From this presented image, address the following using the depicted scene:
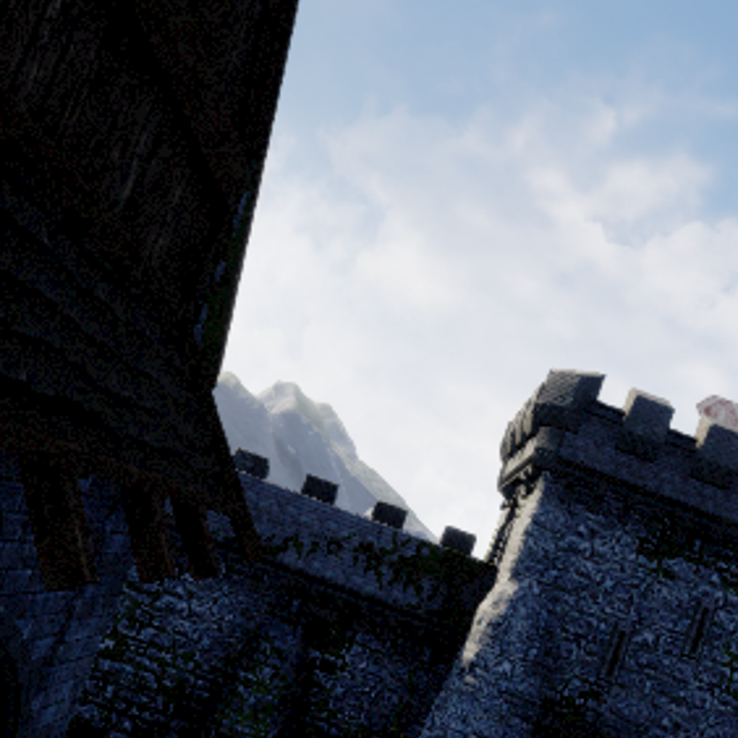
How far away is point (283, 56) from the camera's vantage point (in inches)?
283

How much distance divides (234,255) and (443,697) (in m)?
21.6

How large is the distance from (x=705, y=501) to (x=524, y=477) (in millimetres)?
6164

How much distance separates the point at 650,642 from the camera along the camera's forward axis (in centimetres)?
2539

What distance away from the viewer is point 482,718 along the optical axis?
2431 cm

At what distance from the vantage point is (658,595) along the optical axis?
25.7 metres

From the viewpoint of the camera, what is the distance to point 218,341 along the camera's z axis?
26.0 feet

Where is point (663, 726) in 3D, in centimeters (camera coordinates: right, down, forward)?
(952, 1152, 2474)

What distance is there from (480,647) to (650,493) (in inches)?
292

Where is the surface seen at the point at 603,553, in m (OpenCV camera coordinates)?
(7.69, 6.07, 26.13)

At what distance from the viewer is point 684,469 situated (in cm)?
2619

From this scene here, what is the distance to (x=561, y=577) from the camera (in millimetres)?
26005

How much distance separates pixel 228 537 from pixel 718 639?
667 inches

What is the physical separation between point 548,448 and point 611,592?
5.13 metres

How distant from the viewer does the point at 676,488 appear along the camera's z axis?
2606cm

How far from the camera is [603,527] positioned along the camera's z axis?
26.3 meters

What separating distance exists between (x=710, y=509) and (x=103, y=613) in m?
23.1

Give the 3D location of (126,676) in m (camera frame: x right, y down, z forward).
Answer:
(-8.42, 10.89, 28.80)
